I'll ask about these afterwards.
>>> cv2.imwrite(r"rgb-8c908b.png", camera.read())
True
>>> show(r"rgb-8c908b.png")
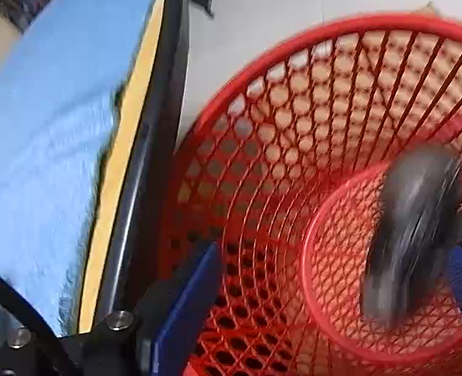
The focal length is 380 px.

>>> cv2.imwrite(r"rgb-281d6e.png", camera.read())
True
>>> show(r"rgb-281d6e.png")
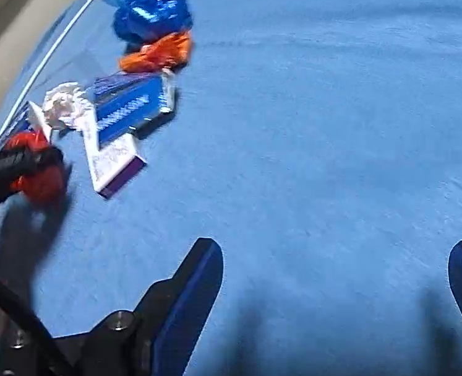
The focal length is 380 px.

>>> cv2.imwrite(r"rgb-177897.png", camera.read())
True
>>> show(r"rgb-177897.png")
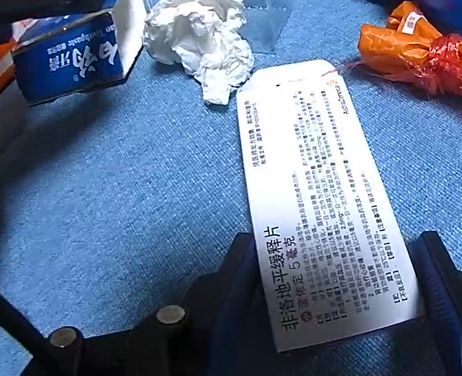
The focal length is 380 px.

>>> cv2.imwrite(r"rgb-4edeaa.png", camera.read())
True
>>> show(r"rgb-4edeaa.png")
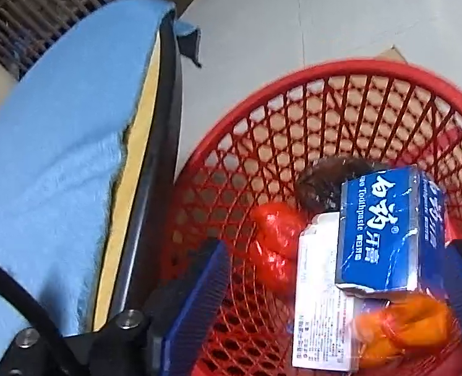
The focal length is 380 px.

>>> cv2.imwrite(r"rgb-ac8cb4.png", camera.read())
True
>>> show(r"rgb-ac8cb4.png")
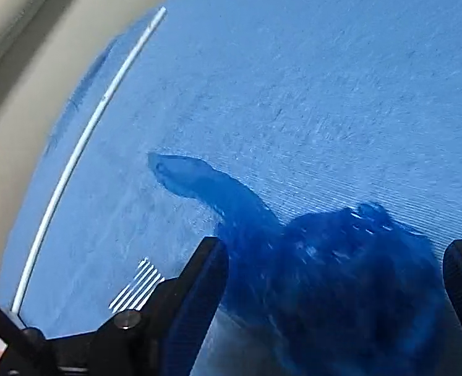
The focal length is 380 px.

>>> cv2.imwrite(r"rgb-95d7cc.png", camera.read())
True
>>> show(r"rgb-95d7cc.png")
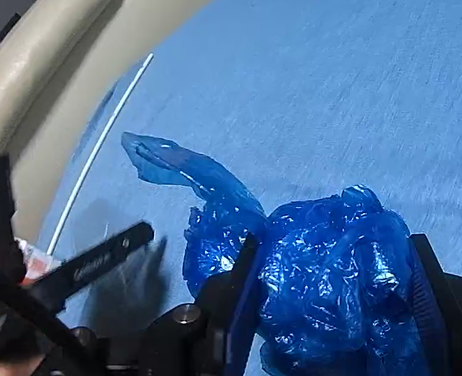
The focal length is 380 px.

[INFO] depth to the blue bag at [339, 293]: 9.8 cm
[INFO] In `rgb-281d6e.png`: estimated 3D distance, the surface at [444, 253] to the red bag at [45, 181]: 30.9 cm
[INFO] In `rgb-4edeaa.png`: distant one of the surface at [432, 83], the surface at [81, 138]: The surface at [81, 138]
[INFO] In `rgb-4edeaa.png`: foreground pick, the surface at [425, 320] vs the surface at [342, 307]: The surface at [425, 320]
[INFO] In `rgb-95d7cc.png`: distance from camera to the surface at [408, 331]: 9.7 cm
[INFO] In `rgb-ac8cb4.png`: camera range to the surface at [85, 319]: 27.9 cm
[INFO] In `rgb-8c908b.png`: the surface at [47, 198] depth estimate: 26.3 cm
